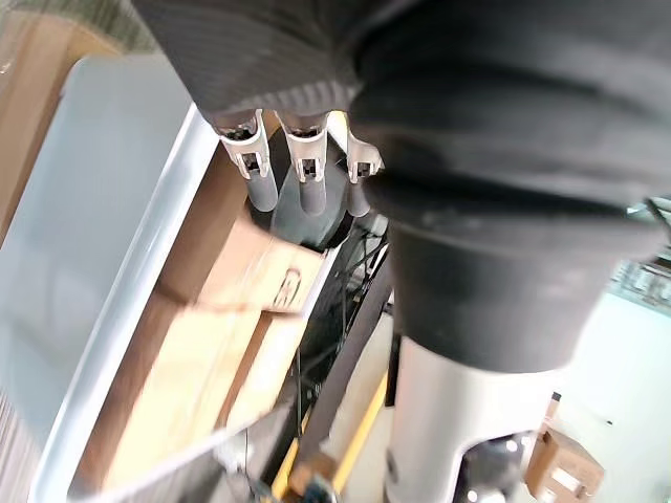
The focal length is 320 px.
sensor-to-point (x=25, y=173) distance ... 14.9 inches
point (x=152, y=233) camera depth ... 10.6 inches
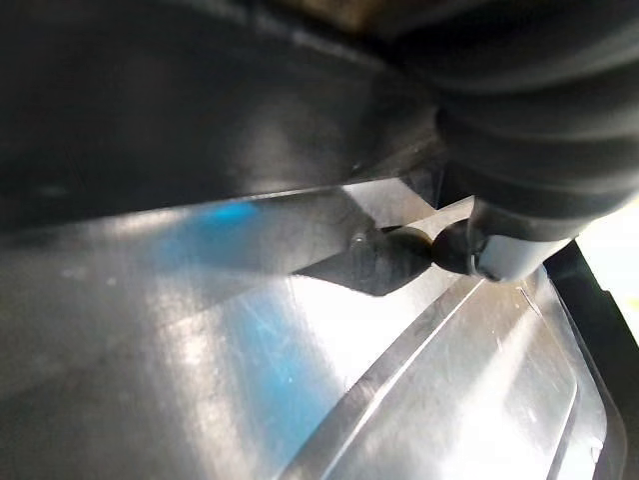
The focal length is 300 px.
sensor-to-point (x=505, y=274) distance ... 3.0 inches
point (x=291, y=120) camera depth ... 2.0 inches
